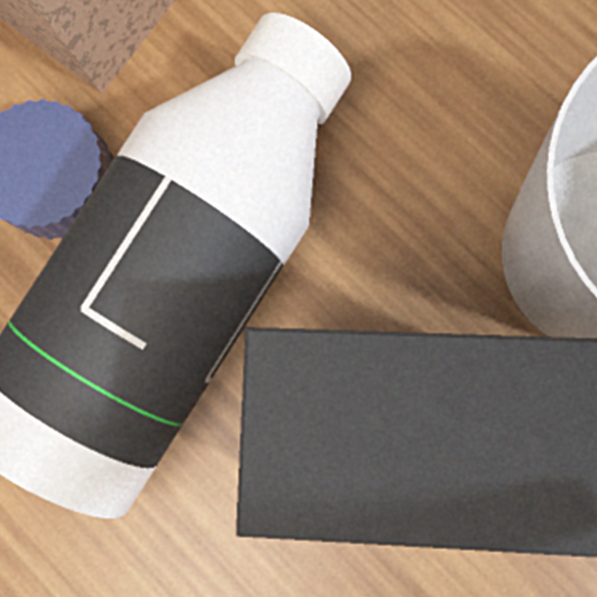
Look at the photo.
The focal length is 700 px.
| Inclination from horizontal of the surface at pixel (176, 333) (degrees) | 41° |
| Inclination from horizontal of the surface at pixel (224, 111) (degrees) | 28° |
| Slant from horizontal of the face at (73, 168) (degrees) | 0° |
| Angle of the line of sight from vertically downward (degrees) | 9° |
